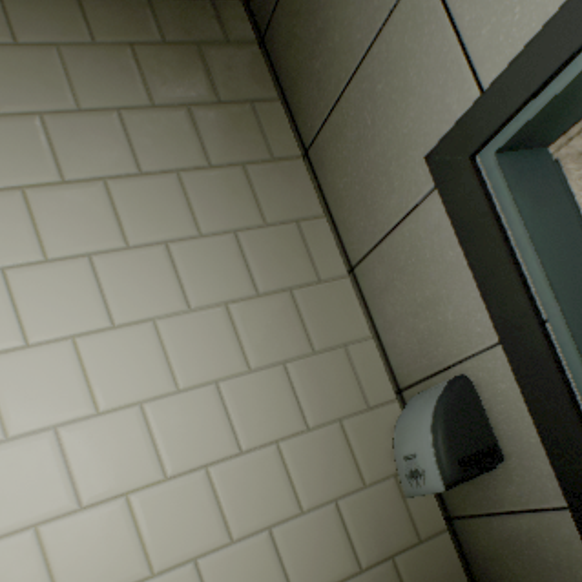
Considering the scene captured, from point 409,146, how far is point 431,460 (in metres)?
0.93

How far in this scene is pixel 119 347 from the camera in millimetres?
1820

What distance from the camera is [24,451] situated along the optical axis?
1602mm

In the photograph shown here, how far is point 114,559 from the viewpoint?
155 cm

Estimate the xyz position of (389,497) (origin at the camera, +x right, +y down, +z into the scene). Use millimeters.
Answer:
(344, 720, 1921)

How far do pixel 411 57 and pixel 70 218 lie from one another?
1125mm

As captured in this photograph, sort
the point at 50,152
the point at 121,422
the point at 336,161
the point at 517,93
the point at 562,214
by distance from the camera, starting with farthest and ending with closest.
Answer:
the point at 336,161, the point at 50,152, the point at 121,422, the point at 562,214, the point at 517,93

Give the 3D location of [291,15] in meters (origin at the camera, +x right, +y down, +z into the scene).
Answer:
(0.01, -0.94, 2.29)

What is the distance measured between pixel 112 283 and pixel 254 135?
2.69 feet

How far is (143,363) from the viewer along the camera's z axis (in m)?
1.82

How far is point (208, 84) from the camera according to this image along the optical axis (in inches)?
92.7

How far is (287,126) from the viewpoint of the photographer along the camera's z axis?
2.41 m

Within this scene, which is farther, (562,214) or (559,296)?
(562,214)

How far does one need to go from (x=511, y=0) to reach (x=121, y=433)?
58.7 inches

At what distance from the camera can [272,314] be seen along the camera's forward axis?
205 centimetres

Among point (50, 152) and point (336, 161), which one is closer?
point (50, 152)

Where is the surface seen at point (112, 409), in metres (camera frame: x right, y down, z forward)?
(-0.53, 0.36, 1.73)

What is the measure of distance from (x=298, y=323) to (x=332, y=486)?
58 centimetres

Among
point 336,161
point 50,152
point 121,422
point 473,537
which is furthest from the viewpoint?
point 336,161

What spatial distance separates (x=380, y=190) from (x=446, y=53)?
0.46m

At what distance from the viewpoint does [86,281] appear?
1873 mm

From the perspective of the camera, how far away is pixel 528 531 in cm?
162

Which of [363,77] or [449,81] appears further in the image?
[363,77]
